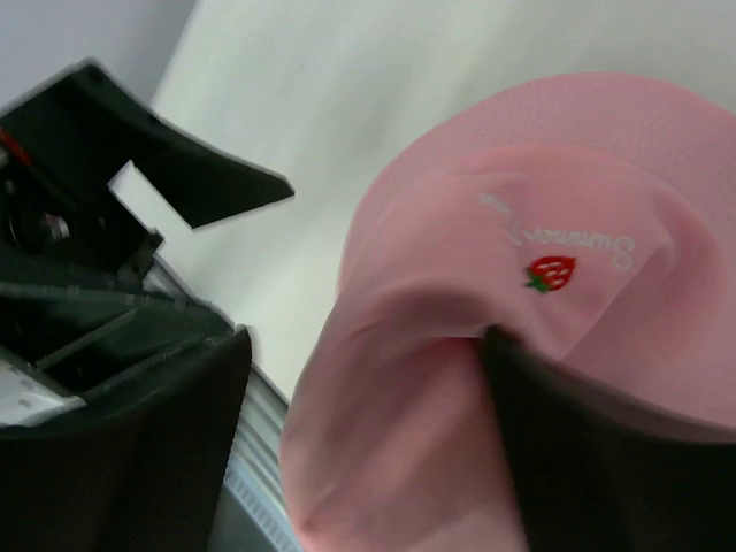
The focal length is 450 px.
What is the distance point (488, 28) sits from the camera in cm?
42.5

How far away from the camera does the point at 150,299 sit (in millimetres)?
188

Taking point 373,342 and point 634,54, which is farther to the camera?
point 634,54

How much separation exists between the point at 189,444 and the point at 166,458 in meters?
0.01

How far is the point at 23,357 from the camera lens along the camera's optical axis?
0.19m

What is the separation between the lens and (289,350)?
53.7cm

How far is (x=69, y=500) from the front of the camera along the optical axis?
0.209 ft

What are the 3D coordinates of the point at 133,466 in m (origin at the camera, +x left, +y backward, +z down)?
(0.041, -0.079, 0.034)

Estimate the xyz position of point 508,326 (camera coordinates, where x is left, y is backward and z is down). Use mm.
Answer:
(-42, -136, 16)

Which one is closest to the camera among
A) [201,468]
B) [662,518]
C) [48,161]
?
[662,518]

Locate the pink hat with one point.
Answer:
(518,219)

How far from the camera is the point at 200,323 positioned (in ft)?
0.64

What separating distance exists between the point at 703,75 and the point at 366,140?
295 millimetres

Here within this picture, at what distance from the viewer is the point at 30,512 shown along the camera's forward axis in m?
0.06

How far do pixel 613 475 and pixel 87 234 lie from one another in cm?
25.5

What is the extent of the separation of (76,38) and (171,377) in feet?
2.21

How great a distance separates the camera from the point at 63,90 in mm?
235

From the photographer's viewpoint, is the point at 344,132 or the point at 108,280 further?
the point at 344,132
